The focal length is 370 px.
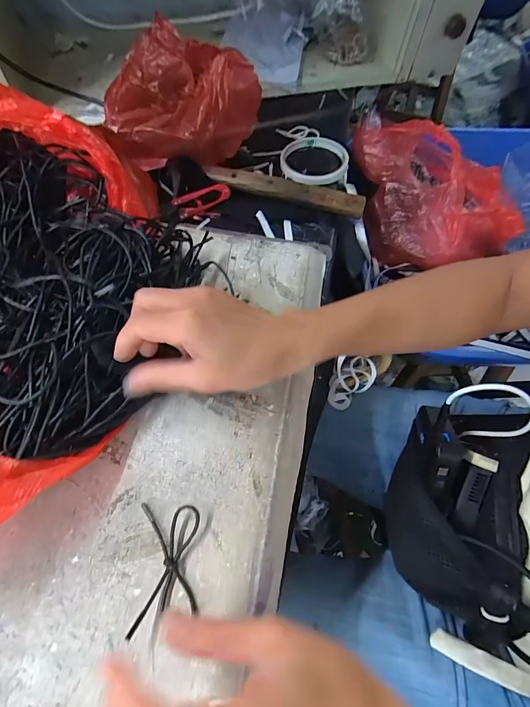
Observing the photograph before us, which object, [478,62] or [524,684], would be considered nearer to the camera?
[524,684]

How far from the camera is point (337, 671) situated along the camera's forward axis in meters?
0.166

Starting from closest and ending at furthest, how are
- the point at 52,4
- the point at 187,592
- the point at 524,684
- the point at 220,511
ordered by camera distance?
the point at 187,592, the point at 220,511, the point at 524,684, the point at 52,4

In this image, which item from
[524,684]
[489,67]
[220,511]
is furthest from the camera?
[489,67]

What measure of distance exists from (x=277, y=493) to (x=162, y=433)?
3.88 inches

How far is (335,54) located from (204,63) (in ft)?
0.748

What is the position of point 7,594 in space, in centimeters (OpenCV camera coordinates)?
(-16.2, 15.2, 22.3)

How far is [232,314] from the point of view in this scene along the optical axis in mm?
244

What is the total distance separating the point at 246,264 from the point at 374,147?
1.260ft

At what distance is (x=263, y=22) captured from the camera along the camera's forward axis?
0.563m

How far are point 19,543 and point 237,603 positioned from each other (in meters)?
0.150

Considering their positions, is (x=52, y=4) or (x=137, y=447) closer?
(x=137, y=447)

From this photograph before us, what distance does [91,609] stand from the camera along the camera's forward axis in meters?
0.221

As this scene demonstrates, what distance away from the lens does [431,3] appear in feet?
1.672

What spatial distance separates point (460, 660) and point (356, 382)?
0.255 m

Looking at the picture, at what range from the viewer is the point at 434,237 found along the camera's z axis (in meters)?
0.592

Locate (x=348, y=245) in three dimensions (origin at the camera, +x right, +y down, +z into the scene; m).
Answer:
(0.099, -0.127, 0.450)

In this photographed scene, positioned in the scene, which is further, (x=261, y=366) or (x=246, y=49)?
(x=246, y=49)

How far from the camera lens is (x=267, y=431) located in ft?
0.938

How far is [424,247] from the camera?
59.4 cm

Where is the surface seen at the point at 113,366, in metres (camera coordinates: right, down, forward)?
(-0.109, 0.011, 0.264)

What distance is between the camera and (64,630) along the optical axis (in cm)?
21.5

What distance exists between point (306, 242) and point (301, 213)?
0.044 metres
